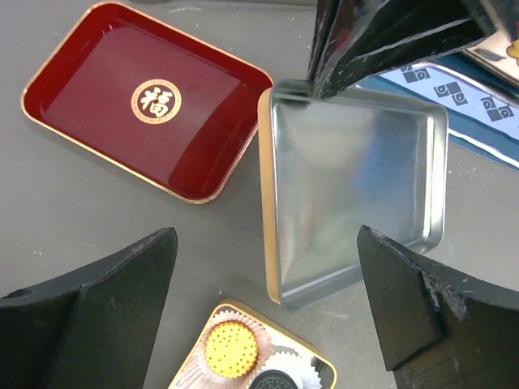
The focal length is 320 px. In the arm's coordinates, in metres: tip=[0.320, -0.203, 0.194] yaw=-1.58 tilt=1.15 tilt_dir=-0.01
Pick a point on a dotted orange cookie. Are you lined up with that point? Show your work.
Dotted orange cookie: pixel (231, 348)
Spot straight below the gripper: (265, 240)
Gap right in the picture: about -0.030 m
Gap up in the picture: about -0.077 m
Picture right, in the arm's axes = (cos(yaw), sin(yaw)) = (cos(-1.58), sin(-1.58)) = (-0.009, -1.000)
Picture up, in the arm's axes = (-sin(yaw), cos(yaw)) = (1.000, -0.009)
Move = gap right * picture right + gap up * picture up = -0.030 * (-0.009, -1.000) + (-0.077) * (1.000, -0.009) = (-0.077, 0.031) m
Target = tip + move = (0.320, -0.203) + (-0.077, 0.031) = (0.243, -0.172) m
Length of the move = sqrt((-0.077)^2 + 0.031^2) = 0.083 m
Lined up (within 0.02 m)? 0.083 >= 0.02, so no
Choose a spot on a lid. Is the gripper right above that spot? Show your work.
Lid: pixel (353, 160)
Spot straight below the gripper: (265, 240)
Gap right in the picture: about 0.058 m
Gap up in the picture: about 0.059 m
Picture right, in the arm's axes = (cos(yaw), sin(yaw)) = (cos(-1.58), sin(-1.58)) = (-0.009, -1.000)
Picture up, in the arm's axes = (-sin(yaw), cos(yaw)) = (1.000, -0.009)
Move = gap right * picture right + gap up * picture up = 0.058 * (-0.009, -1.000) + 0.059 * (1.000, -0.009) = (0.058, -0.059) m
Target = tip + move = (0.320, -0.203) + (0.058, -0.059) = (0.378, -0.262) m
Length of the move = sqrt(0.058^2 + (-0.059)^2) = 0.083 m
Lined up (within 0.02 m)? 0.083 >= 0.02, so no
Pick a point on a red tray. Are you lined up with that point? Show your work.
Red tray: pixel (150, 97)
Spot straight below the gripper: (265, 240)
Gap right in the picture: about -0.131 m
Gap up in the picture: about 0.181 m
Picture right, in the arm's axes = (cos(yaw), sin(yaw)) = (cos(-1.58), sin(-1.58)) = (-0.009, -1.000)
Picture up, in the arm's axes = (-sin(yaw), cos(yaw)) = (1.000, -0.009)
Move = gap right * picture right + gap up * picture up = -0.131 * (-0.009, -1.000) + 0.181 * (1.000, -0.009) = (0.182, 0.129) m
Target = tip + move = (0.320, -0.203) + (0.182, 0.129) = (0.502, -0.074) m
Length of the move = sqrt(0.182^2 + 0.129^2) = 0.223 m
Lined up (within 0.02 m)? 0.223 >= 0.02, so no
